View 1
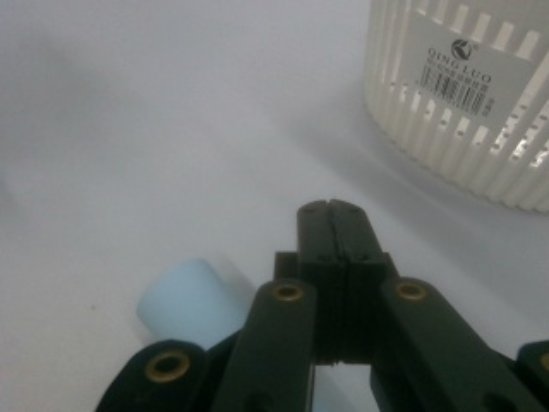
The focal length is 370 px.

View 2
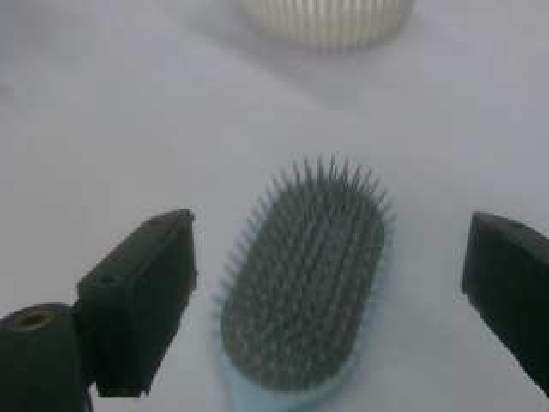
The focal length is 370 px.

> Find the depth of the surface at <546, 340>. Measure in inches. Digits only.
2.7
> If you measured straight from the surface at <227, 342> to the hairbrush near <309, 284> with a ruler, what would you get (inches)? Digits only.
2.0
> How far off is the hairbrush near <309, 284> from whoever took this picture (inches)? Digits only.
7.6
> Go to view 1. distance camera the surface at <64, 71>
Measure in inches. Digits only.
10.2
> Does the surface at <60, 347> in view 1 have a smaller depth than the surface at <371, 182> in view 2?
yep
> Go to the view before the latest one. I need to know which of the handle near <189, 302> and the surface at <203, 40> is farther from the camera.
surface at <203, 40>
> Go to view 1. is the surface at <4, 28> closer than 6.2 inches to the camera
nope
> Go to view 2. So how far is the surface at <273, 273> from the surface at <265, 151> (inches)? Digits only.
3.3
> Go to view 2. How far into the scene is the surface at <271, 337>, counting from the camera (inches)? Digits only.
7.2
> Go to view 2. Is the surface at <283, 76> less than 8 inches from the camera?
nope
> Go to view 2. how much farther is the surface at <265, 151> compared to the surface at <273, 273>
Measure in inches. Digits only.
1.7
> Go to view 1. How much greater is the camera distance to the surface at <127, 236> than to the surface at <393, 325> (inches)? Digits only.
4.6
